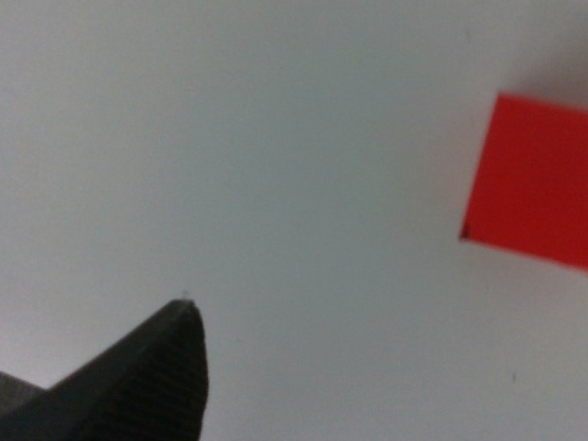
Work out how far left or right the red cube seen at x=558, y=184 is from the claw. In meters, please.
0.051 meters to the right.
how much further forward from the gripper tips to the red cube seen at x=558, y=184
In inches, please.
About 3.4 inches.
